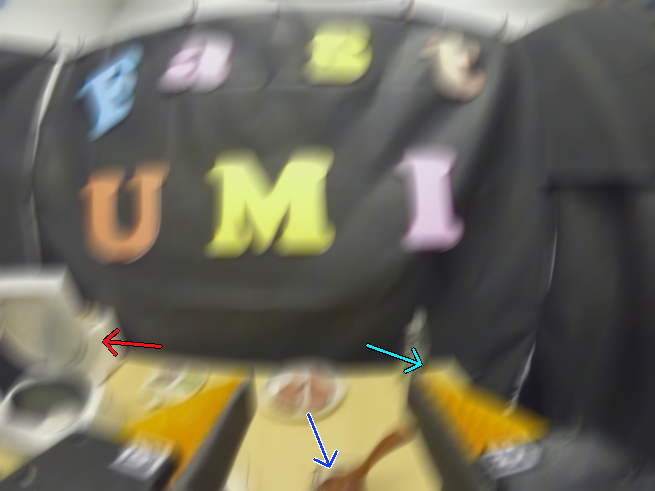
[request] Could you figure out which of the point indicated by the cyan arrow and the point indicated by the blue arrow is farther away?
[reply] The point indicated by the cyan arrow
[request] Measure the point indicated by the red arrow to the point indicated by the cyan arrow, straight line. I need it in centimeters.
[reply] 85.0 centimetres
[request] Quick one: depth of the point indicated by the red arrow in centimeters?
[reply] 67.0 centimetres
